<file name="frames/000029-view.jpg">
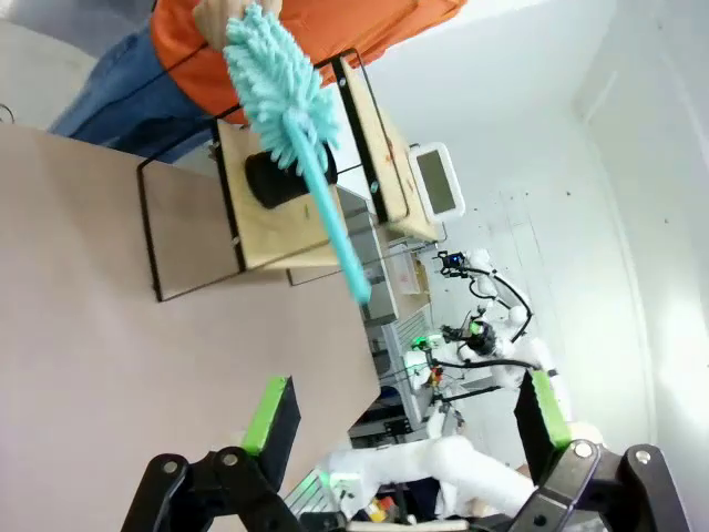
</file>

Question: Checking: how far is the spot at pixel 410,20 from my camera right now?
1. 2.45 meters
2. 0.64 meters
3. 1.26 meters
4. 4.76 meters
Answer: 2

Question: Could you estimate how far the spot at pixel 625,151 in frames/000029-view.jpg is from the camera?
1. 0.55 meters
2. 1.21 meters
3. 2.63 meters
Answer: 3

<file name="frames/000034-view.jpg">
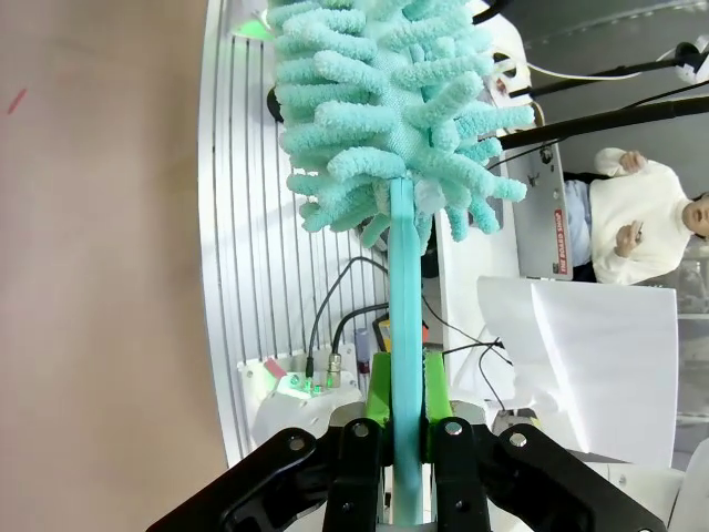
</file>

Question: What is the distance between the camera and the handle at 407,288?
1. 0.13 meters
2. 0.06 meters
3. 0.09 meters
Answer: 1

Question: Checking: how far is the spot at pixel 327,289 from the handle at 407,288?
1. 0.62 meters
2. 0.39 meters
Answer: 1

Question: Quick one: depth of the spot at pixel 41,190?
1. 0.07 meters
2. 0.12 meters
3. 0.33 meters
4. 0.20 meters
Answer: 3

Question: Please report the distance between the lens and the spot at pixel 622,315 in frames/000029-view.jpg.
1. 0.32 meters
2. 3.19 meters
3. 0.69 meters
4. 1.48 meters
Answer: 2

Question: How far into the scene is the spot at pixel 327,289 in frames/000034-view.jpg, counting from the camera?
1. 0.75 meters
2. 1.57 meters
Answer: 1

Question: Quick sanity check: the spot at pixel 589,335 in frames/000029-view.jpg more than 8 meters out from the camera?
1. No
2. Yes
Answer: 1

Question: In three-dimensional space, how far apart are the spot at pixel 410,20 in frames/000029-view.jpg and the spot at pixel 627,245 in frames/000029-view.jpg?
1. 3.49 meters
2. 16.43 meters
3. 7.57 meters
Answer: 1

